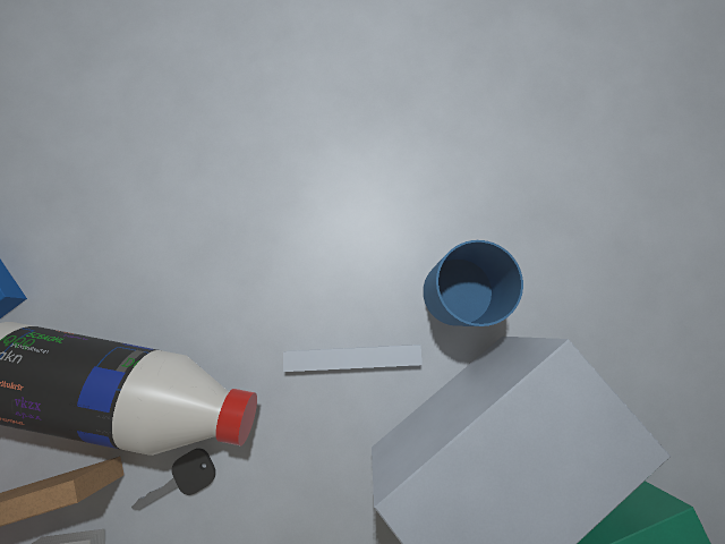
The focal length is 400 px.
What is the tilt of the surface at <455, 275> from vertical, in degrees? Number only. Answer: 90
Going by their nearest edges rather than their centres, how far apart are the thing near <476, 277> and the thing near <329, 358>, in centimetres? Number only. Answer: 2.1
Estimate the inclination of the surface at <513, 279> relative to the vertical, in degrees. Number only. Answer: 1
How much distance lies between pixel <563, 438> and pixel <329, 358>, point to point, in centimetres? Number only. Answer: 14.0
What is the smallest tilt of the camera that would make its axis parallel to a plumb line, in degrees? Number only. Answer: 8
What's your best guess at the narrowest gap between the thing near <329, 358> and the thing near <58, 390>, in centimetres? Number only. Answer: 2.2
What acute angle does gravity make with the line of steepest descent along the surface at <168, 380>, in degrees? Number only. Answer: 43
